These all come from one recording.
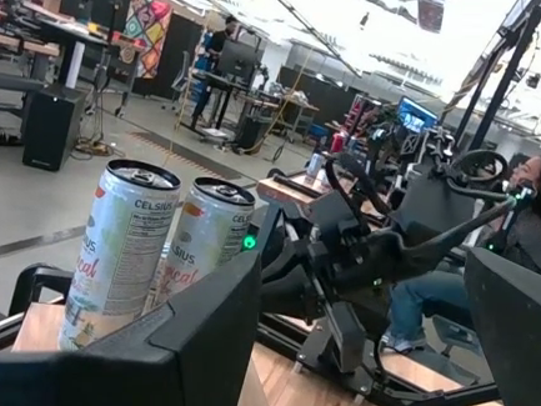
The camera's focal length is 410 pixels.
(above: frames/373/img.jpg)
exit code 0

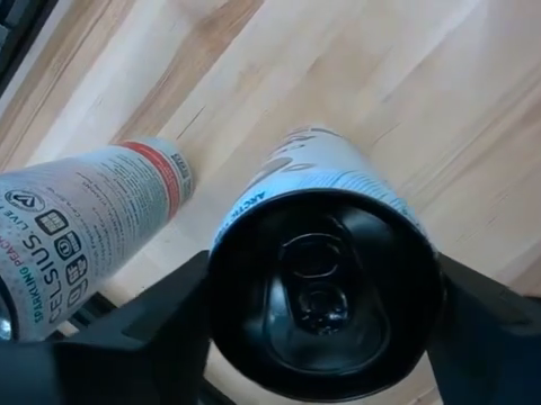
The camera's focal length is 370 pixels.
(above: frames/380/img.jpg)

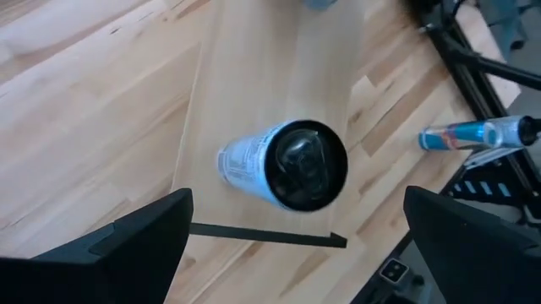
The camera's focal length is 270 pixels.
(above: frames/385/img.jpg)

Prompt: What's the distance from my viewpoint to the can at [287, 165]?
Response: Maybe 16 centimeters.

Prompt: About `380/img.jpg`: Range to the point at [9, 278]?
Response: The depth is 10 centimeters.

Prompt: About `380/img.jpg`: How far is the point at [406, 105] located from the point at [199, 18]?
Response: About 13 centimeters apart.

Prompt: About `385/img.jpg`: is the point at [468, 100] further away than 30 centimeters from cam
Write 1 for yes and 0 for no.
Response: 1

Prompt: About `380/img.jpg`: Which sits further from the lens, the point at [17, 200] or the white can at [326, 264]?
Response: I'd go with the point at [17, 200].

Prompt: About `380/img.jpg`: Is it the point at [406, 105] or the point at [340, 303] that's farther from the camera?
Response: The point at [406, 105] is deeper.

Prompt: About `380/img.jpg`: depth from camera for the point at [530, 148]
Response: The depth is 21 centimeters.

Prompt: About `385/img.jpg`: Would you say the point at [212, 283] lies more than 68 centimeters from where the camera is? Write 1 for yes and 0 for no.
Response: 0

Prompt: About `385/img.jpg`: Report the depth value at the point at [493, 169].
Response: Approximately 72 centimeters.

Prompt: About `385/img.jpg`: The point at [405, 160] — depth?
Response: Depth: 58 centimeters.

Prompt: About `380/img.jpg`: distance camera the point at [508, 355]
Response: The depth is 6 centimeters.

